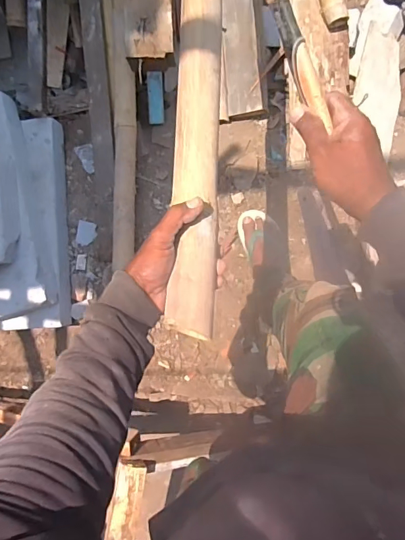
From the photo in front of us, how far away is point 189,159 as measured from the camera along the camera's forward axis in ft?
1.779

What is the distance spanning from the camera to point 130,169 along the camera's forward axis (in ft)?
3.878

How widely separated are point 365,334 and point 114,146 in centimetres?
87.1

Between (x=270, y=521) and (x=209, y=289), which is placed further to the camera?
(x=209, y=289)

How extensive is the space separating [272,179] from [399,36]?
0.626 metres

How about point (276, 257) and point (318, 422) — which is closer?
point (318, 422)

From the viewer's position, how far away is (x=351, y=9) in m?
1.308

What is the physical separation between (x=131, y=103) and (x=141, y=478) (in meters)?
0.952

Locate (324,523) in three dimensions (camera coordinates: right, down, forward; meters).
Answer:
(0.078, 0.162, 0.286)

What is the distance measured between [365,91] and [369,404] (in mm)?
1023

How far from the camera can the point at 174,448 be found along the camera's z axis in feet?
3.566

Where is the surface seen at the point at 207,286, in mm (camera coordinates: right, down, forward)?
(5, 19, 516)

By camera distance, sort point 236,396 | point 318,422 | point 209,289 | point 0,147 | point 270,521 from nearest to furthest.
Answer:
point 270,521
point 209,289
point 318,422
point 0,147
point 236,396

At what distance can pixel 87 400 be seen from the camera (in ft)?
1.397

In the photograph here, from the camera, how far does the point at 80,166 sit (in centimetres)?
132.1

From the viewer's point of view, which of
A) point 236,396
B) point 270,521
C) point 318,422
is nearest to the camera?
point 270,521

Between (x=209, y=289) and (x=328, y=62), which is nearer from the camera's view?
(x=209, y=289)

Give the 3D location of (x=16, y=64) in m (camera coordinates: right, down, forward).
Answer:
(-0.642, -0.710, 1.446)

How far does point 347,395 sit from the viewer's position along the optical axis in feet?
1.893

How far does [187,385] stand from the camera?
51.16 inches

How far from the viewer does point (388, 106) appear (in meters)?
1.251

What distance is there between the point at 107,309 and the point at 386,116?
1.126m

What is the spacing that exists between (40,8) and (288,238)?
94.9cm
